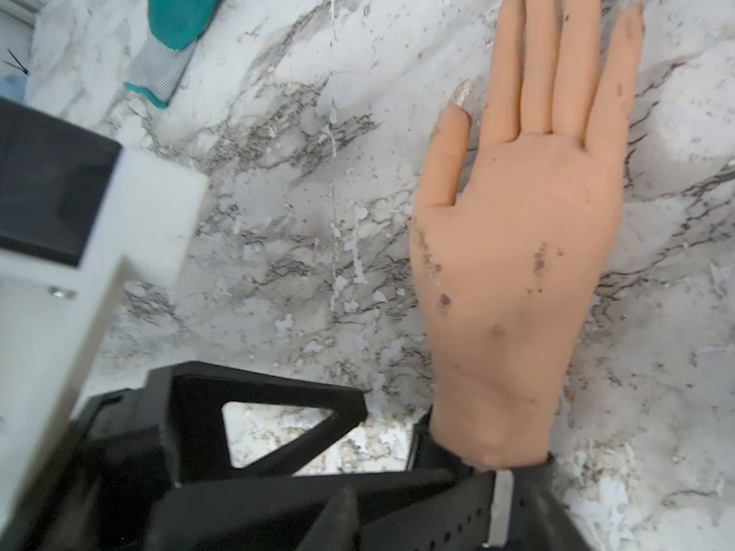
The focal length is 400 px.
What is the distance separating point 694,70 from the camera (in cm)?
14.5

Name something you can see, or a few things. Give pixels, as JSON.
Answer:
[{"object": "strap", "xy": [433, 544]}]

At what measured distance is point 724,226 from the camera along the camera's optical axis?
0.131m

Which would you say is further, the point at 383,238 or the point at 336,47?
the point at 336,47

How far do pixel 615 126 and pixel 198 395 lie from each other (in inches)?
6.96

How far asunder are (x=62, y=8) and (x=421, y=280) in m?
0.656

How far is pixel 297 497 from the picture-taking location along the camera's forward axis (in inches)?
3.74

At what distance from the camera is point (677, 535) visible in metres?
0.127

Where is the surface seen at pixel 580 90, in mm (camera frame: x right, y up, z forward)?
(82, 66, 145)

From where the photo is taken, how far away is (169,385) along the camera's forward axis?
0.150m

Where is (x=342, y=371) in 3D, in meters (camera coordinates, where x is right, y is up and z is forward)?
(-0.012, -0.050, 0.229)

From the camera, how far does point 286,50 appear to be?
0.986ft

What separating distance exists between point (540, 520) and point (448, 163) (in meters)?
0.131

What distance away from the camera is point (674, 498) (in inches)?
5.07

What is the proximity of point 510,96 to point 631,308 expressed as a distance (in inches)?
3.78

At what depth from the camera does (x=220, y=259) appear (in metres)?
0.310

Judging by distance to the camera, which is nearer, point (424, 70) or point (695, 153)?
point (695, 153)
